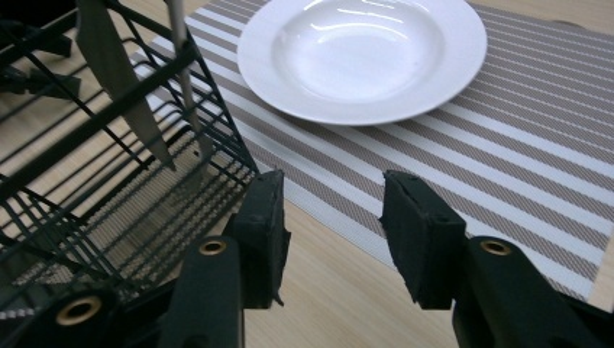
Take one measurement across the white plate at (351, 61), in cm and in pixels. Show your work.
Real span ≈ 19.3 cm
Edges: (238, 63), (482, 63)
Span in the image = 482 − 238 = 244 px
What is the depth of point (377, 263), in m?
0.200
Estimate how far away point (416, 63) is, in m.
0.280
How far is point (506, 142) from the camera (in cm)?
23.7
